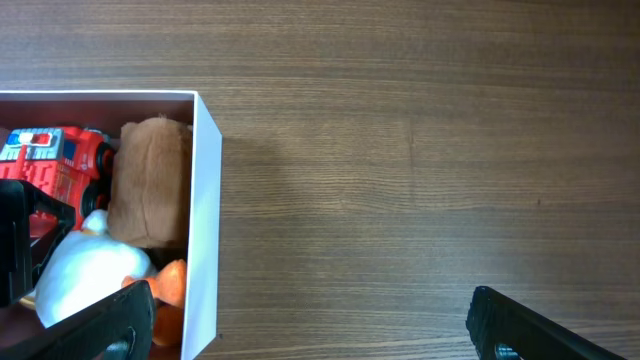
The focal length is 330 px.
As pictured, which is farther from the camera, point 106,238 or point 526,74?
point 526,74

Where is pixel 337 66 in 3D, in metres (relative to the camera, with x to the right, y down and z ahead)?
(0.023, -0.125, 0.359)

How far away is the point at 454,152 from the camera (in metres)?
0.345

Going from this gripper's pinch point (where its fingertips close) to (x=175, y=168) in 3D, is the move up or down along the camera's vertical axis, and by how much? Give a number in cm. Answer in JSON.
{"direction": "up", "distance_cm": 4.3}

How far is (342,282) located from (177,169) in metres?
0.176

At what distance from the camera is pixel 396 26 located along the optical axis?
379 mm

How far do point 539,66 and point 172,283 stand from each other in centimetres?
44.5

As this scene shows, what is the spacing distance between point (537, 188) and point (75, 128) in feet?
1.449

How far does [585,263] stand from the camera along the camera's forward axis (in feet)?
1.069

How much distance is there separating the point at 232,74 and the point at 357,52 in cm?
14.1

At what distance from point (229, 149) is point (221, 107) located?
47 mm

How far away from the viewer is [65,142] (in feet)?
0.827

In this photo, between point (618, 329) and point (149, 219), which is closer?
point (149, 219)

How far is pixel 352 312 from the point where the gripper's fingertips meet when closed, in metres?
0.224

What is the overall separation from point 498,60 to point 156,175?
15.13 inches

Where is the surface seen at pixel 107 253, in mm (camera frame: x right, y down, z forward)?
(-156, 55, 239)

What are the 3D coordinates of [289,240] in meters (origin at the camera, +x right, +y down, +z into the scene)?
(-0.026, 0.059, 0.310)

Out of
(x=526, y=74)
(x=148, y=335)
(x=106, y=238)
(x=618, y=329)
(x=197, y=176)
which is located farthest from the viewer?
(x=526, y=74)

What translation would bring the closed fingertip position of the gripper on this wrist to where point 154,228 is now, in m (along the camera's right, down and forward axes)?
(-0.121, 0.002, 0.146)

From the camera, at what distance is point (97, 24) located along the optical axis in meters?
0.351

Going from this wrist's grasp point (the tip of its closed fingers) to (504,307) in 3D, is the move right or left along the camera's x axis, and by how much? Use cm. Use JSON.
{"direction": "right", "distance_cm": 4.7}

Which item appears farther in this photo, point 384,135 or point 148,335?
point 384,135

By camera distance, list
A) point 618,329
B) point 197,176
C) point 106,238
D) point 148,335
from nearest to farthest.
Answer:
1. point 148,335
2. point 197,176
3. point 106,238
4. point 618,329

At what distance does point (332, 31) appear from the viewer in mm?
370

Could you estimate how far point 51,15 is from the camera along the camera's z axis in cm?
35.0

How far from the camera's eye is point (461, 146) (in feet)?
1.139

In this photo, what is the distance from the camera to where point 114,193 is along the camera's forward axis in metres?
0.234
